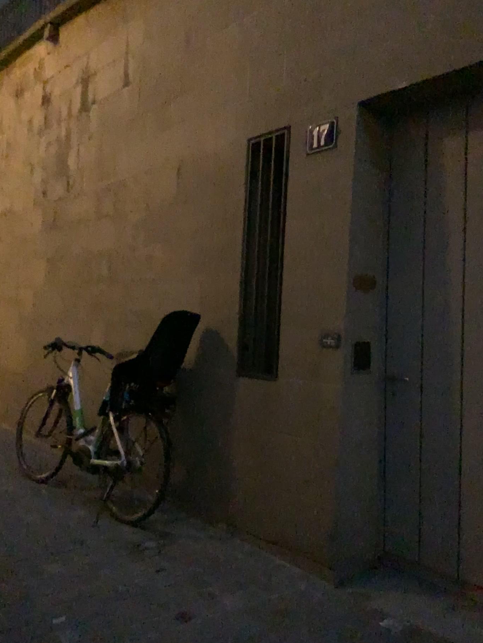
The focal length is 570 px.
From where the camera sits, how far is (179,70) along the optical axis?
3959mm

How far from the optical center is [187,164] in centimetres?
382

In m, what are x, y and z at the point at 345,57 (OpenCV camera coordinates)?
(0.52, -1.33, 2.86)

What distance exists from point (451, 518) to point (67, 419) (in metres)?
2.61

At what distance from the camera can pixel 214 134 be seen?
3627 mm

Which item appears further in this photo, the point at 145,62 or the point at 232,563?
the point at 145,62

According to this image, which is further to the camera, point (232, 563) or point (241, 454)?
point (241, 454)

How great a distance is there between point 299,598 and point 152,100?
11.3ft

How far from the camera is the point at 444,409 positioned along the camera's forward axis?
2.70 metres

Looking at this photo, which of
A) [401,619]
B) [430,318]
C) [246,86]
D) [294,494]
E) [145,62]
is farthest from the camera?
[145,62]

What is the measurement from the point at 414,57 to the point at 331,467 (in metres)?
1.96

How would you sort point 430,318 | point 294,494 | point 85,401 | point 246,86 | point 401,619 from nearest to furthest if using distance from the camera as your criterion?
point 401,619
point 430,318
point 294,494
point 246,86
point 85,401

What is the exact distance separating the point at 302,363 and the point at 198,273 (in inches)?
42.4

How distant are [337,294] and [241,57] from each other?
1675mm

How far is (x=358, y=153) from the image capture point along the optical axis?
9.49 ft

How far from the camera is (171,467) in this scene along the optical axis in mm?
3413

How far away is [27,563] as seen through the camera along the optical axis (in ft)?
9.53

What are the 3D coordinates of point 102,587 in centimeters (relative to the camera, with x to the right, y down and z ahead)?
(-65, 125, 268)

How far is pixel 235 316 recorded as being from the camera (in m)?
3.46

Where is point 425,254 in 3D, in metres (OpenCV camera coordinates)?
(0.89, -0.33, 2.77)

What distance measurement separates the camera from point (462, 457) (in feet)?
8.65

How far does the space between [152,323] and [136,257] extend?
0.54 metres

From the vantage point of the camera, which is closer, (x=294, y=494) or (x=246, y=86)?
(x=294, y=494)
